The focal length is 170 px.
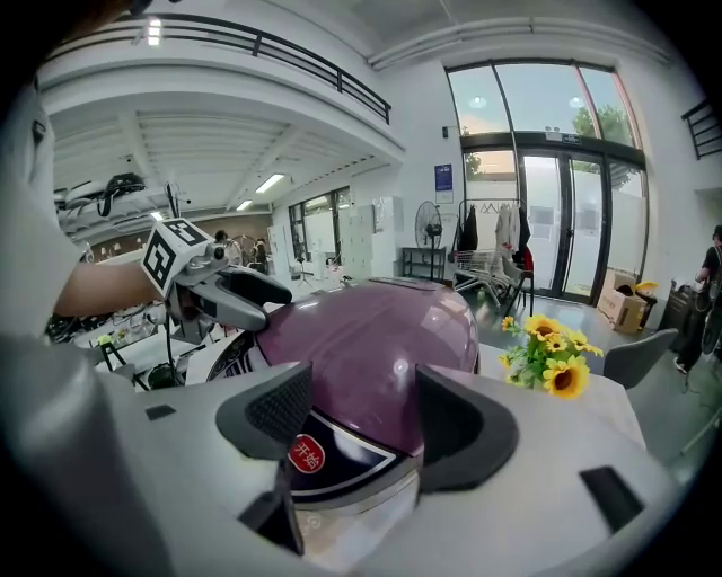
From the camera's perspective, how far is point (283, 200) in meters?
5.338

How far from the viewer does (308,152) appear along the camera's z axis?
2654mm

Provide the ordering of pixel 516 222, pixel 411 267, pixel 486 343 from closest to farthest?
pixel 486 343, pixel 516 222, pixel 411 267

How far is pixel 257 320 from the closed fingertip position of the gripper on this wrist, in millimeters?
116

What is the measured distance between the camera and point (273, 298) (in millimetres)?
250

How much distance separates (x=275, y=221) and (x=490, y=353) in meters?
7.025

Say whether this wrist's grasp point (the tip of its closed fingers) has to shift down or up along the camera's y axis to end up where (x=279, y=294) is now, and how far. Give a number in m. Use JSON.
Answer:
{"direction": "up", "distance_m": 0.036}

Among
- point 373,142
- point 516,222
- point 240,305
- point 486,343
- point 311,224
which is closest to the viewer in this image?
point 240,305

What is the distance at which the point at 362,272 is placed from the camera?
3.665 m

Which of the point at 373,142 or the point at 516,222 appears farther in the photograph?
the point at 373,142

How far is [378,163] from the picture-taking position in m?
3.113

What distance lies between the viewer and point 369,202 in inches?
140.78

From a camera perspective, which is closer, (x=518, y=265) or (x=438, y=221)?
(x=518, y=265)

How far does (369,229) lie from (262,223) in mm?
4700

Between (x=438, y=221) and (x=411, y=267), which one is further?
(x=411, y=267)

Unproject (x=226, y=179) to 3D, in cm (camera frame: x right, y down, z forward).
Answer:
(-305.7, -235.6, 289.1)

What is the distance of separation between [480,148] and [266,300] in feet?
12.103

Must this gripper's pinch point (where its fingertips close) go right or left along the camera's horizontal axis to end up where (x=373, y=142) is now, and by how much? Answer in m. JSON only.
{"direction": "right", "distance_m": 0.194}

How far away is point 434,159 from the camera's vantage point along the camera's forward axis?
2.488 meters

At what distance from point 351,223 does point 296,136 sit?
1976 millimetres

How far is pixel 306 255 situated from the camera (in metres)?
5.623

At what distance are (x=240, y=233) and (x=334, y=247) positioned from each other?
3.526 metres

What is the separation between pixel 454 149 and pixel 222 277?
3525 mm

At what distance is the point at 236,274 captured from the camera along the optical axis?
0.736 feet

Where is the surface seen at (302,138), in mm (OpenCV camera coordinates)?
(-915, -2274, 2100)

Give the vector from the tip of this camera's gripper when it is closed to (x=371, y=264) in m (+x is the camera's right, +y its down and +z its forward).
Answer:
(0.207, -0.450, 3.297)

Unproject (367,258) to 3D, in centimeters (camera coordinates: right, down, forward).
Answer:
(11.3, -52.6, 350.0)
